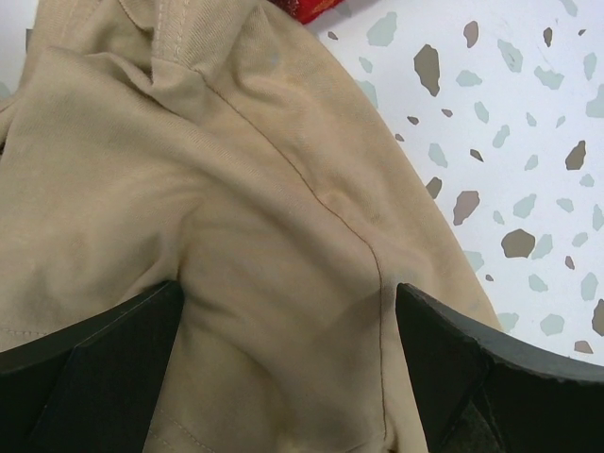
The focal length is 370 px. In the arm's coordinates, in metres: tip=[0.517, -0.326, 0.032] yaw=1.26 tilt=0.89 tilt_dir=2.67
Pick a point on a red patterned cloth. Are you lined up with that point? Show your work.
Red patterned cloth: pixel (303, 14)
Where the gripper would land if it went straight down: (283, 286)
Error right in the picture ≈ 0.006 m
Error up in the picture ≈ 0.118 m
Picture right, in the arm's axes = (cos(yaw), sin(yaw)) = (cos(1.26), sin(1.26)) = (0.306, 0.952)
Picture up, in the arm's axes = (-sin(yaw), cos(yaw)) = (-0.952, 0.306)
Move = error right × picture right + error up × picture up = 0.006 × (0.306, 0.952) + 0.118 × (-0.952, 0.306) = (-0.110, 0.042) m
New position = tip + move = (0.517, -0.326) + (-0.110, 0.042) = (0.407, -0.284) m
Length of the move = √((-0.110)² + 0.042²) = 0.118 m
Lined up (within 0.02 m)? 0.118 ≥ 0.02, so no
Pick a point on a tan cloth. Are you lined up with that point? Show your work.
Tan cloth: pixel (192, 143)
Where the gripper would land if it went straight down: (283, 286)
Error right in the picture ≈ -0.039 m
Error up in the picture ≈ 0.058 m
Picture right, in the arm's axes = (cos(yaw), sin(yaw)) = (cos(1.26), sin(1.26)) = (0.306, 0.952)
Picture up, in the arm's axes = (-sin(yaw), cos(yaw)) = (-0.952, 0.306)
Move = error right × picture right + error up × picture up = -0.039 × (0.306, 0.952) + 0.058 × (-0.952, 0.306) = (-0.067, -0.019) m
New position = tip + move = (0.517, -0.326) + (-0.067, -0.019) = (0.450, -0.345) m
Length of the move = √((-0.067)² + (-0.019)²) = 0.070 m
Lined up (within 0.02 m)? 0.070 ≥ 0.02, so no
